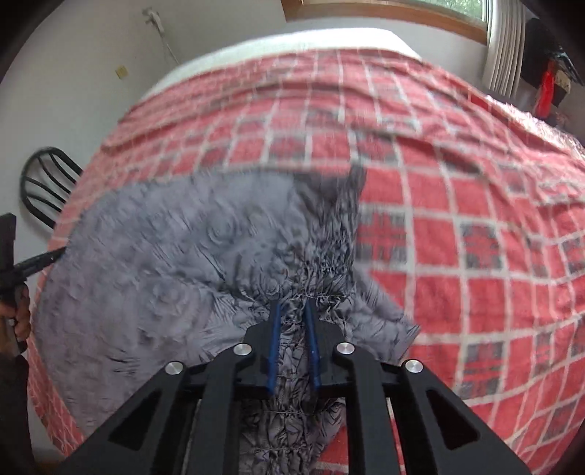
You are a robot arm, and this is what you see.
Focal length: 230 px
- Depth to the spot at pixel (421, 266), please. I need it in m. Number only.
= 0.149
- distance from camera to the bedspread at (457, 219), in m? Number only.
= 0.156
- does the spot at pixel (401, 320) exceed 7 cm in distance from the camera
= yes
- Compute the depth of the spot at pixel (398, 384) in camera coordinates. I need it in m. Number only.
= 0.062
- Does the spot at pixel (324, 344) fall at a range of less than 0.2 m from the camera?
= yes
